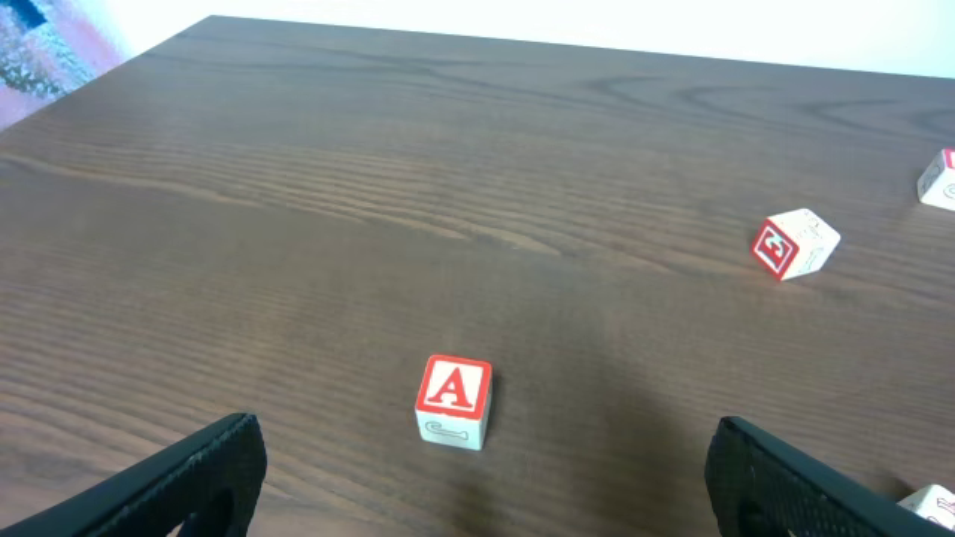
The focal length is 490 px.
Side to side, the width of the block near <452, 409> is about 3.1 centimeters.
The camera is separated from the block near <452, 409> by 21.2 centimeters.
